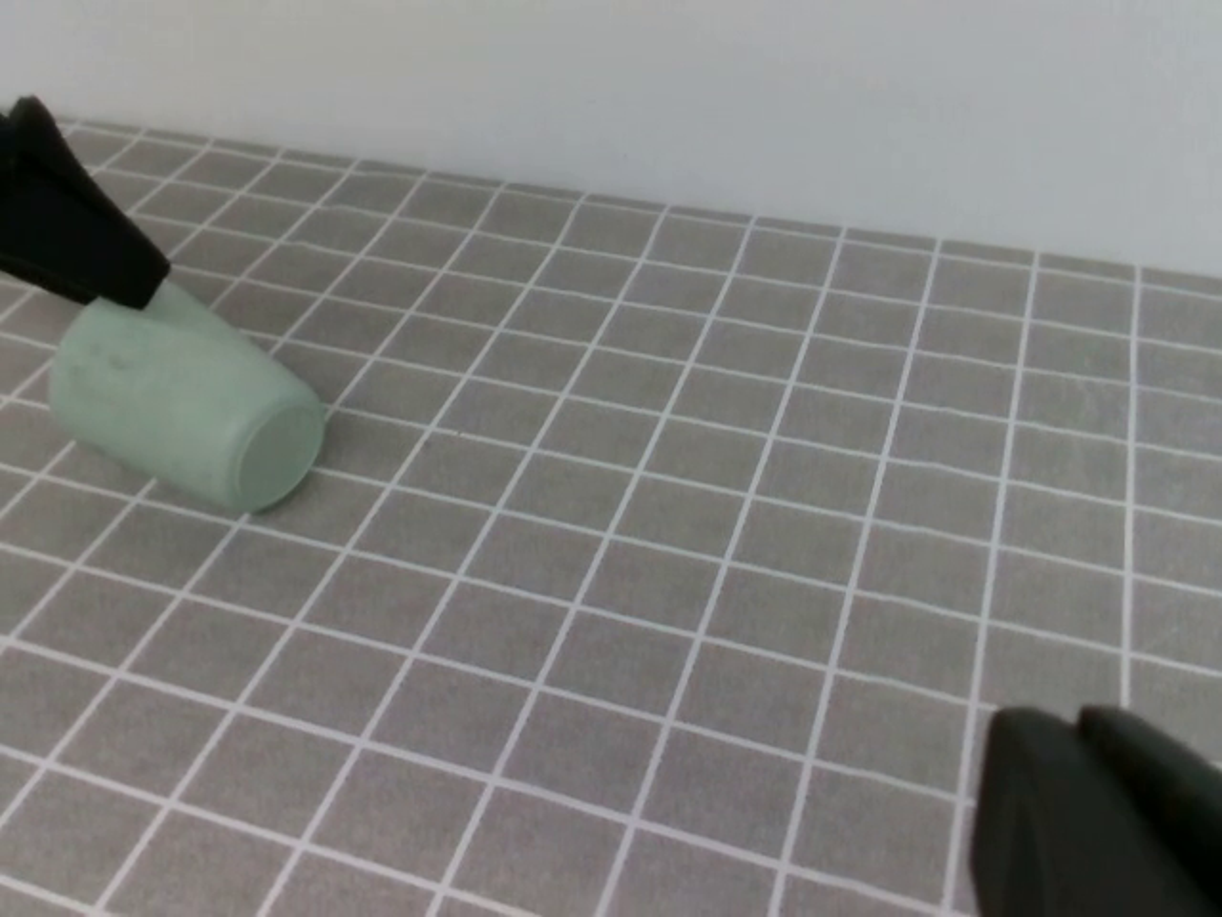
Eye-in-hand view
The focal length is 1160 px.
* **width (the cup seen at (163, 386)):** 6.9 centimetres
